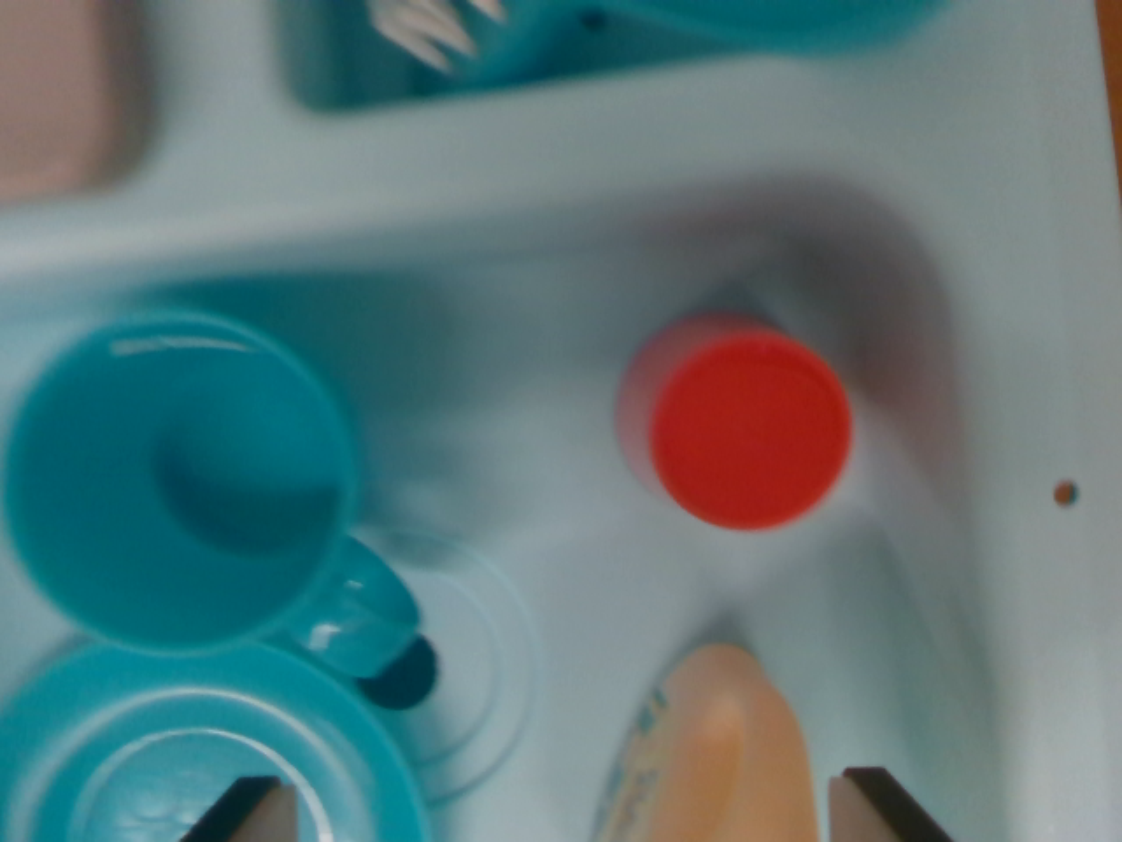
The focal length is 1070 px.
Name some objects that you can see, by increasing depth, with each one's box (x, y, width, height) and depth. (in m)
- pink plastic object: [0, 0, 146, 205]; 0.137 m
- red cup: [615, 314, 237, 216]; 0.160 m
- blue cup: [5, 314, 414, 363]; 0.215 m
- blue plate: [0, 646, 431, 196]; 0.220 m

